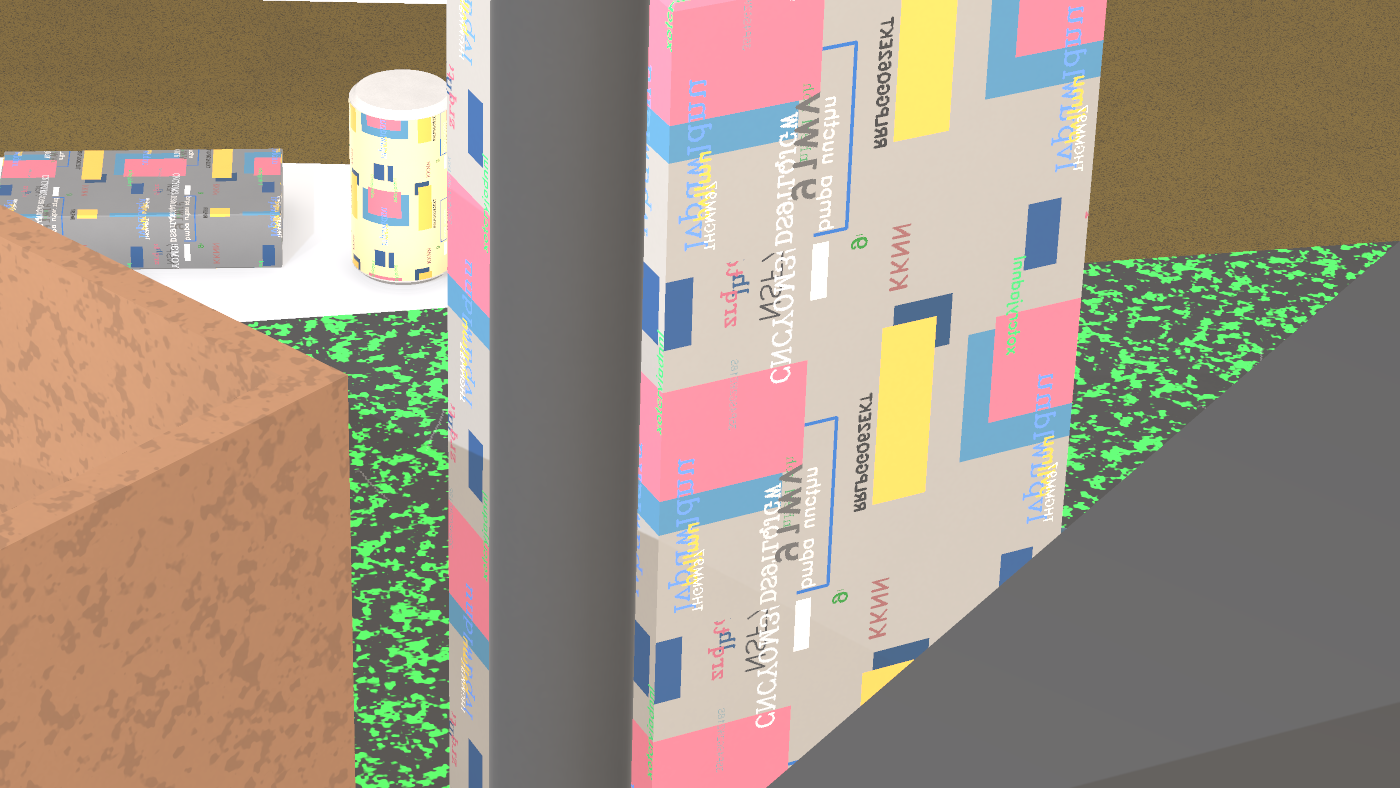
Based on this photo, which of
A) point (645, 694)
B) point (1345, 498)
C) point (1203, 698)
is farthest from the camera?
point (645, 694)

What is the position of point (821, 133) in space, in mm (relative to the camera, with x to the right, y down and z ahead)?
(16, -35, 537)

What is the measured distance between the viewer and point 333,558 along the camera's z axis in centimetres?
49.9

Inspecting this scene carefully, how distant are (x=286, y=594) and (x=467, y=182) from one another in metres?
0.117

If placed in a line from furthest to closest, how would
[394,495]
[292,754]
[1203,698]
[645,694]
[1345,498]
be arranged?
1. [394,495]
2. [645,694]
3. [292,754]
4. [1345,498]
5. [1203,698]

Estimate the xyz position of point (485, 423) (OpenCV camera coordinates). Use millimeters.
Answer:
(-33, 4, 609)

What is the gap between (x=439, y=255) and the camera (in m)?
2.507

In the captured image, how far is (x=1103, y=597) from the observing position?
390 millimetres

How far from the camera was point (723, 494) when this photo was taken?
559 mm

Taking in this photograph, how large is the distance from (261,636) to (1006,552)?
0.454 feet

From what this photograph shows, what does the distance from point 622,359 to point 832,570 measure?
0.274 metres

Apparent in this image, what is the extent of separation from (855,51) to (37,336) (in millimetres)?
114

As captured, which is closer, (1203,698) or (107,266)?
(1203,698)

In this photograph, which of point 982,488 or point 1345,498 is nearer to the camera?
point 1345,498

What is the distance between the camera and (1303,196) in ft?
8.802

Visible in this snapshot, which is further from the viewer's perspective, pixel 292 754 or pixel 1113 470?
pixel 1113 470

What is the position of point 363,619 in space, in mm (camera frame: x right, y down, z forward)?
(-63, 42, 749)

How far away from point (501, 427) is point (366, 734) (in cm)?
41.6

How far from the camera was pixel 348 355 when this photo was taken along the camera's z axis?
83.5cm

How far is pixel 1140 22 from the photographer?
2.917 metres

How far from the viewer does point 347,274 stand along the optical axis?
8.271ft

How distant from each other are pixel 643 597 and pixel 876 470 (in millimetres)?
38

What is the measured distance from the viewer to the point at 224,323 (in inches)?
19.62
